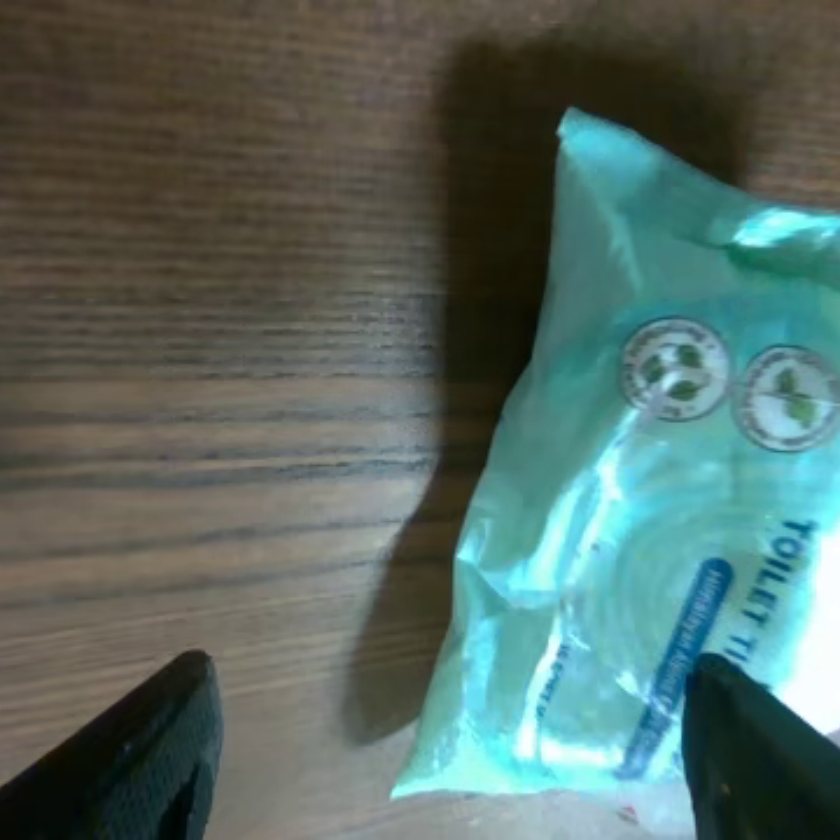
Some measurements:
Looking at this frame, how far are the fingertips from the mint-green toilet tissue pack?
2.6 inches.

